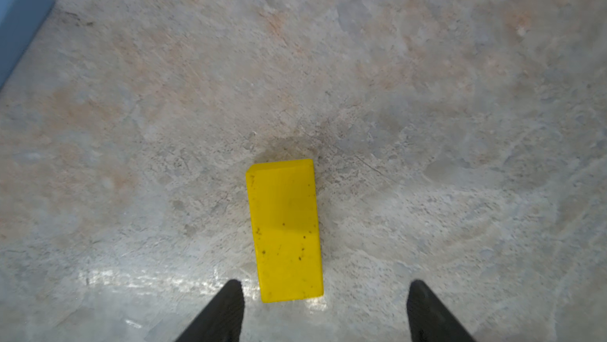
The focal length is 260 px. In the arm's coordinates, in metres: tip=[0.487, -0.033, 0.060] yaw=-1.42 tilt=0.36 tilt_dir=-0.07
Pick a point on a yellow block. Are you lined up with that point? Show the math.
Yellow block: at (286, 231)
Going straight down, the gripper lands at: (324, 251)
Offset right in the picture ≈ -0.017 m
Offset up in the picture ≈ 0.010 m
Picture right, in the arm's axes = (cos(yaw), sin(yaw)) = (cos(-1.42), sin(-1.42)) = (0.150, -0.989)
Picture up, in the arm's axes = (-sin(yaw), cos(yaw)) = (0.989, 0.150)
Move = offset right * picture right + offset up * picture up = -0.017 * (0.150, -0.989) + 0.010 * (0.989, 0.150) = (0.007, 0.018) m
Goal = tip + move = (0.487, -0.033) + (0.007, 0.018) = (0.494, -0.015) m
Length of the move = sqrt(0.007^2 + 0.018^2) = 0.019 m
Lined up (within 0.02 m)? 0.019 < 0.02, so yes
